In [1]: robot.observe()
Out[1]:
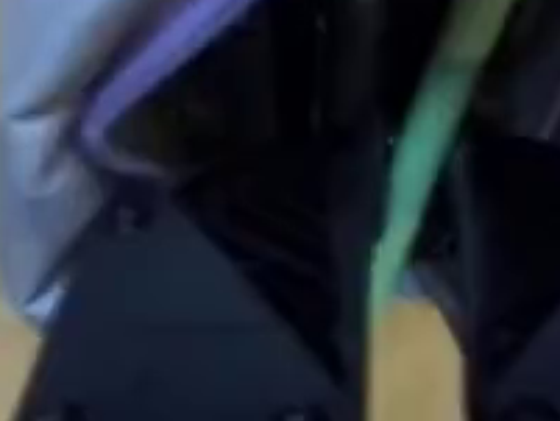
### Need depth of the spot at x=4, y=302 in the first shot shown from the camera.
~25.6 centimetres

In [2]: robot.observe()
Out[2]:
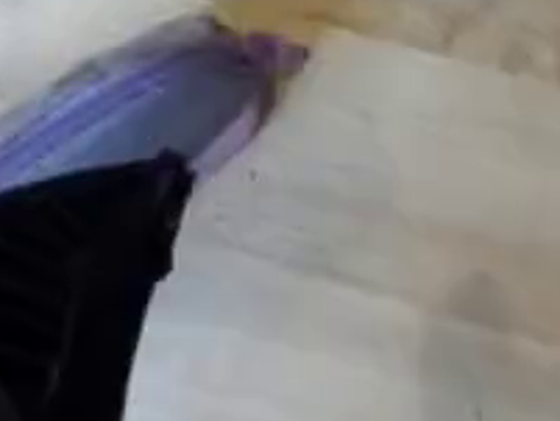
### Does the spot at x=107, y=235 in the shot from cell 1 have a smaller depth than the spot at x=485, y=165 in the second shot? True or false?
true

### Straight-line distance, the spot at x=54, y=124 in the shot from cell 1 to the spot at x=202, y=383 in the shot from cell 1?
~5.9 centimetres

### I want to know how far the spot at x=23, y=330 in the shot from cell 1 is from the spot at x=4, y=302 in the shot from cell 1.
~1.2 centimetres

